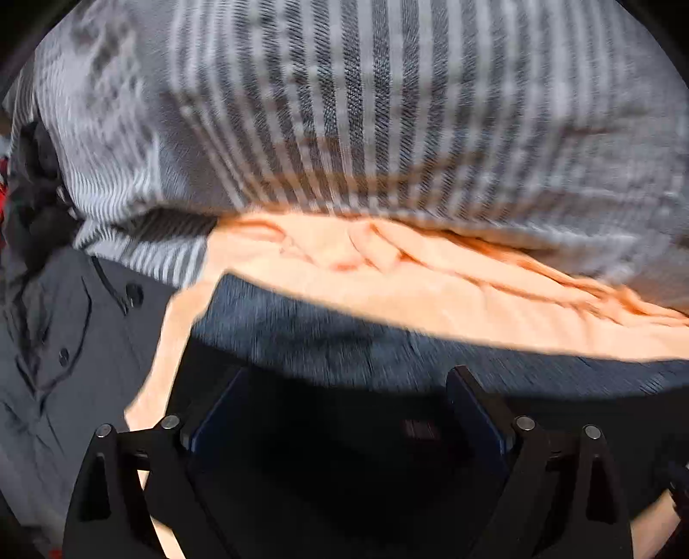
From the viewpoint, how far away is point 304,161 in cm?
17.8

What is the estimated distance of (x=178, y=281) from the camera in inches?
8.37

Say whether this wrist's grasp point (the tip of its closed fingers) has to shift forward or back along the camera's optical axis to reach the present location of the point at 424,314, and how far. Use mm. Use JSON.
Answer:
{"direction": "forward", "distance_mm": 51}

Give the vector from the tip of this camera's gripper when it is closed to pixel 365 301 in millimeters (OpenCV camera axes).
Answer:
(14, -29, 55)

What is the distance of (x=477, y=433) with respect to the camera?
0.255 feet

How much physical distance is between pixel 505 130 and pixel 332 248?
0.514ft

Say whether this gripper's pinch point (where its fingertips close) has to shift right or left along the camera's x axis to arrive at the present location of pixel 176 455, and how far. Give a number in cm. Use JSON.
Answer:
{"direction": "left", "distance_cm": 4.7}

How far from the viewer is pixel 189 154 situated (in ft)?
0.574

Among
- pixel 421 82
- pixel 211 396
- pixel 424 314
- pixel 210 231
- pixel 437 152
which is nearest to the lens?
pixel 211 396

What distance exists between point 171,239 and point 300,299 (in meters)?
0.175

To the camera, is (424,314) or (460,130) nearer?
(460,130)

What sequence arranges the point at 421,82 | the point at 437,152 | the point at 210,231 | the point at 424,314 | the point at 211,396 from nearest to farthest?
the point at 211,396, the point at 421,82, the point at 437,152, the point at 424,314, the point at 210,231

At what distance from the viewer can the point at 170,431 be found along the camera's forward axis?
62mm

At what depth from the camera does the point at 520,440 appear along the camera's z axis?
0.193 feet

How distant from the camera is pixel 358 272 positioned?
0.660 ft

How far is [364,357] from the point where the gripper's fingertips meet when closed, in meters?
0.033

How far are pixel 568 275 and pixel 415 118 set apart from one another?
199 mm

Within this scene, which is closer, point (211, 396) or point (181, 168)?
point (211, 396)

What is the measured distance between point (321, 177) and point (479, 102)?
0.411 ft

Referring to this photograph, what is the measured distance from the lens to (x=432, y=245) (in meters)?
0.205

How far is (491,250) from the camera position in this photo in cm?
19.7

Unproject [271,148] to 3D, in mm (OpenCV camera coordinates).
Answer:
(-55, -107, 172)

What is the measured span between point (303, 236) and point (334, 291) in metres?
0.059

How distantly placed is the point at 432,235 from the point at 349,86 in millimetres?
132

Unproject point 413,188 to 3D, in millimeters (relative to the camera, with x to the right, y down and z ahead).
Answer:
(48, -74, 174)

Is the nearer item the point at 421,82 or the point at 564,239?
the point at 421,82

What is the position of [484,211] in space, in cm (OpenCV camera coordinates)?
(10.0, -5.9, 16.7)
